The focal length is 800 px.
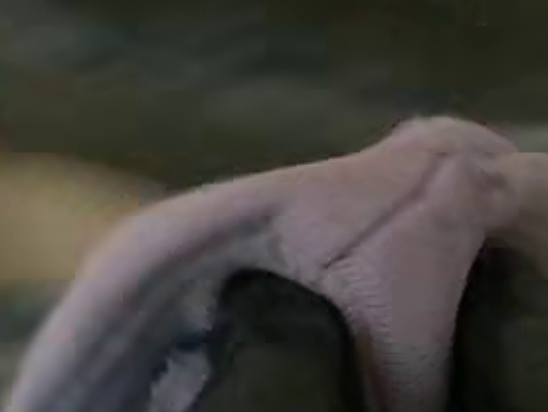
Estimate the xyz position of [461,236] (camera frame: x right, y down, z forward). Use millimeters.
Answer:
(18, 3, 76)

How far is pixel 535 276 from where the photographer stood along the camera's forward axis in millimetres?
84

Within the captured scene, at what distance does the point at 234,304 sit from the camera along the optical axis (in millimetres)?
80

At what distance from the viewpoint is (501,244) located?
8.2 cm

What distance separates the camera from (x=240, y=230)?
3.17 inches

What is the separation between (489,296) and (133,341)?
37mm

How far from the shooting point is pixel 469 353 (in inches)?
2.77

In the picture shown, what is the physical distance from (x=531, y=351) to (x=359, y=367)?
16 millimetres

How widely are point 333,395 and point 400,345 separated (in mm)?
11

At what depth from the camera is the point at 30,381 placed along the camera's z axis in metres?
0.09

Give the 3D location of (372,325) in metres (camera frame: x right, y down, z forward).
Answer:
(0.009, 0.011, 0.073)

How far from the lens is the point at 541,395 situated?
6.2 cm

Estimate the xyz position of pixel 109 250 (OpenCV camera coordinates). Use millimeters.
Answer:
(-18, 5, 90)

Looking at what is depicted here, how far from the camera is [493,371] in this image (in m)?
0.07

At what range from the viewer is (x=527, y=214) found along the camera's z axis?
0.278 ft
